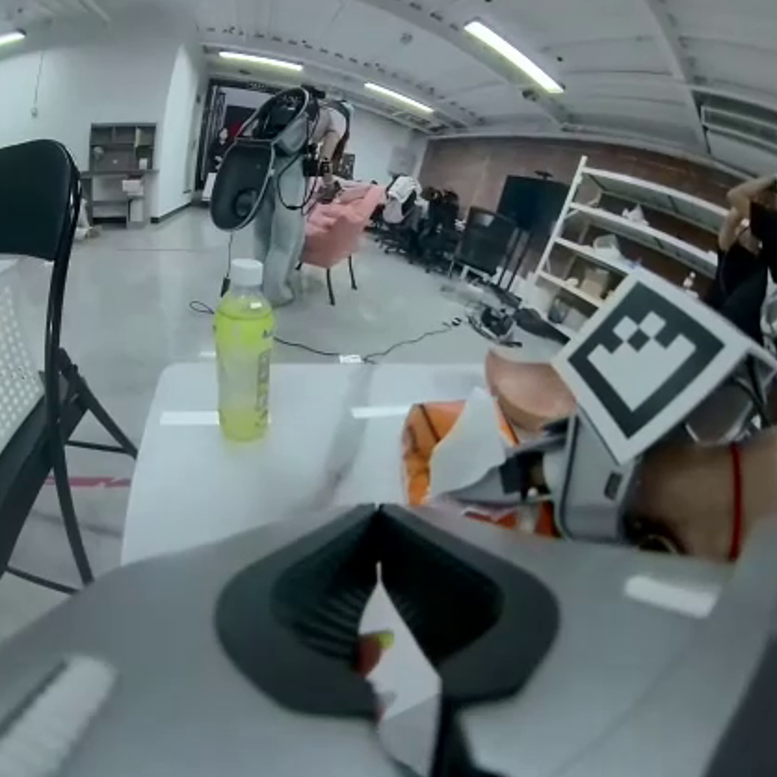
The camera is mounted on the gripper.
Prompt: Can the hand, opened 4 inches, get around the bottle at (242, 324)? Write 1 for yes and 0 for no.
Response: 1

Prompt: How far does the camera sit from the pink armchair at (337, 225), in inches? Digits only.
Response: 66.5

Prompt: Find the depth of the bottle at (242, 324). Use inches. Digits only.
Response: 9.6

